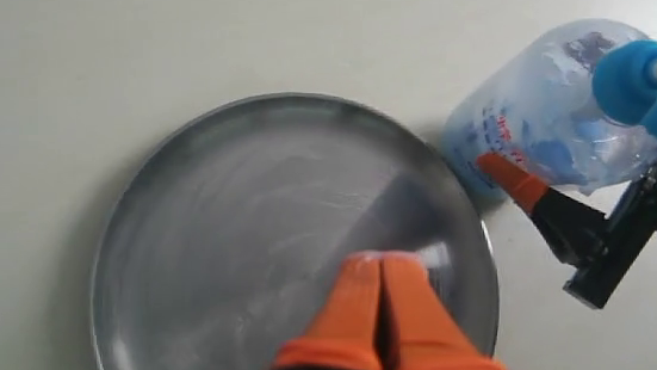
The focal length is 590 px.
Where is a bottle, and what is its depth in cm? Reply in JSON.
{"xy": [592, 102], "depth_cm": 27.8}
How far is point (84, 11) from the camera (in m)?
0.414
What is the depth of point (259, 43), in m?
0.446
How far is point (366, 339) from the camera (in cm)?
8.5
